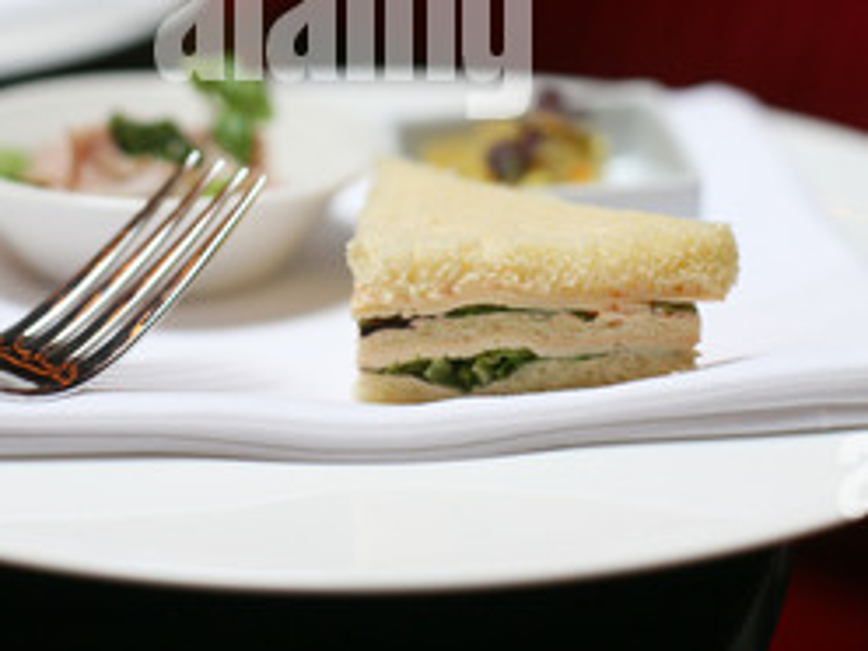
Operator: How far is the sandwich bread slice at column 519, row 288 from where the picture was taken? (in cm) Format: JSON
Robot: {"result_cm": 56.0}
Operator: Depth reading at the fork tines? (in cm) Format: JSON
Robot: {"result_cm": 59.3}
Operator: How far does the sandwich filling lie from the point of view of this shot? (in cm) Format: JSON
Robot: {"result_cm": 56.3}
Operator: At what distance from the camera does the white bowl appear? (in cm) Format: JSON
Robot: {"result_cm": 61.6}
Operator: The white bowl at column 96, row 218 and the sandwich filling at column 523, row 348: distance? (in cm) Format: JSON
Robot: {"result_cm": 10.2}
